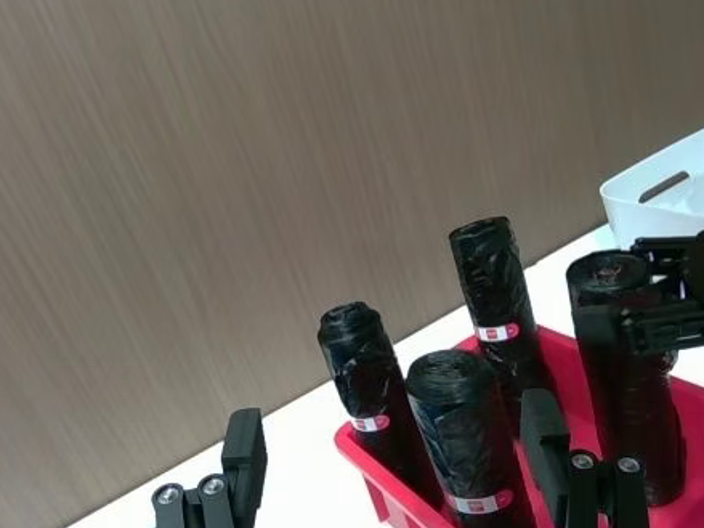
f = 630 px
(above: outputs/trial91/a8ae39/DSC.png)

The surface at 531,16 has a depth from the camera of 25 inches.
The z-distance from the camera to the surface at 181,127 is 20 inches.
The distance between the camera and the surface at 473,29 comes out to 24 inches.
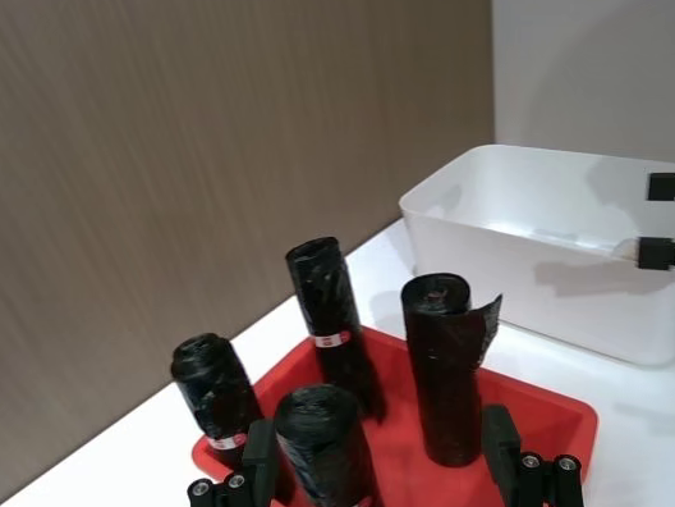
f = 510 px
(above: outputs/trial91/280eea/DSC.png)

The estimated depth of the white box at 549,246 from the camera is 17 inches.
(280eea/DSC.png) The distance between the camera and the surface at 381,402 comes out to 18 inches.
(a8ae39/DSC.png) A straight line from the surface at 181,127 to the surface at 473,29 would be 12 inches long.
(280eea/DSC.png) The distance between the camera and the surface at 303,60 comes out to 22 inches.
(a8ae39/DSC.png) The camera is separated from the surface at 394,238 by 25 inches.
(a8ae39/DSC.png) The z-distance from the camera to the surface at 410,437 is 17 inches.
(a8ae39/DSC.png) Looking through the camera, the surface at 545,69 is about 26 inches away.
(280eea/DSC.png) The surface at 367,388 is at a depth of 17 inches.
